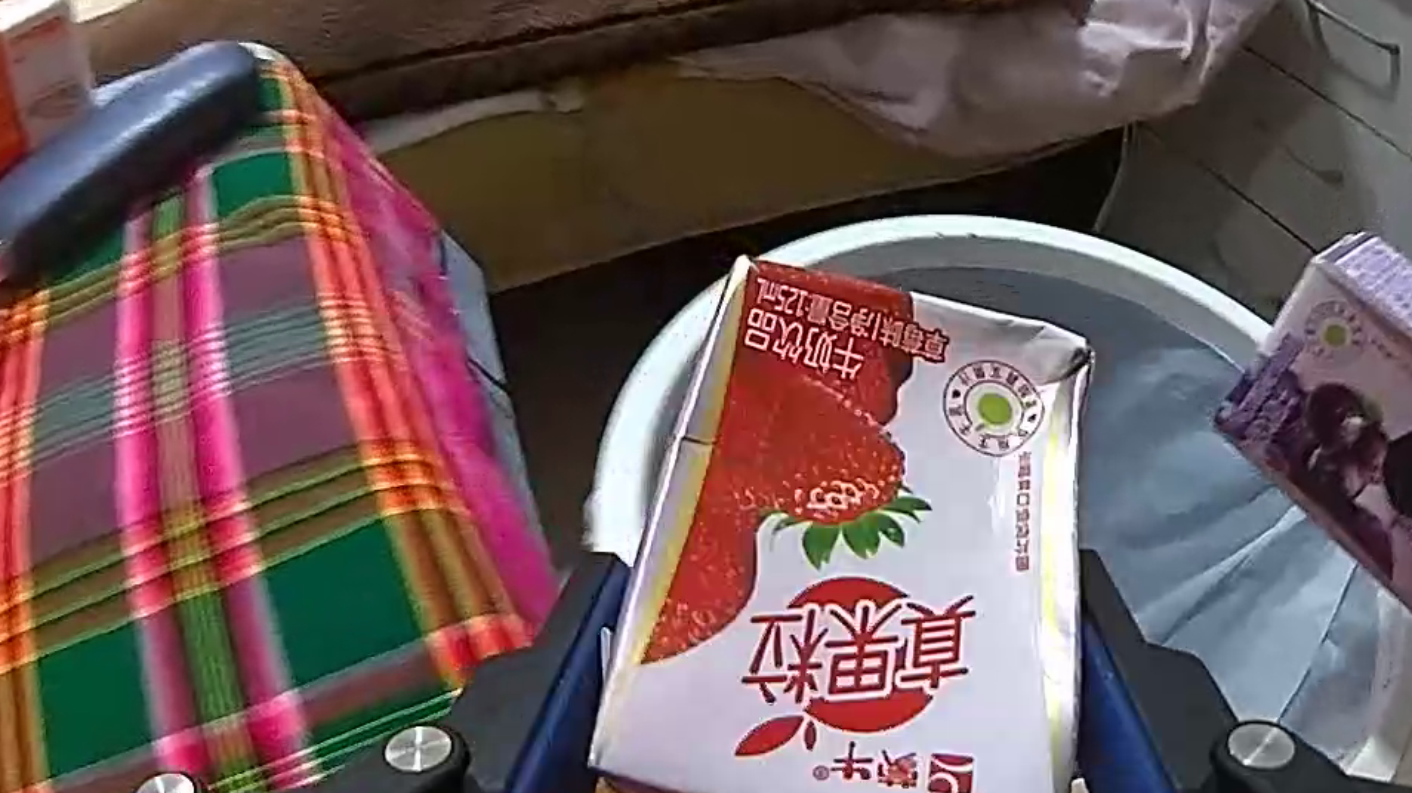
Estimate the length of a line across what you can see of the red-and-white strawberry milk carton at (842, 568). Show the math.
True size ~ 4.9 cm
Edges: (649, 527), (1076, 618)
Apparent size = sqrt((1076 - 649)**2 + (618 - 527)**2) = 437 px
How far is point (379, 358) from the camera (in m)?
0.247
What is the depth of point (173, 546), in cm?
18.2
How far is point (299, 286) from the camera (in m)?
0.256
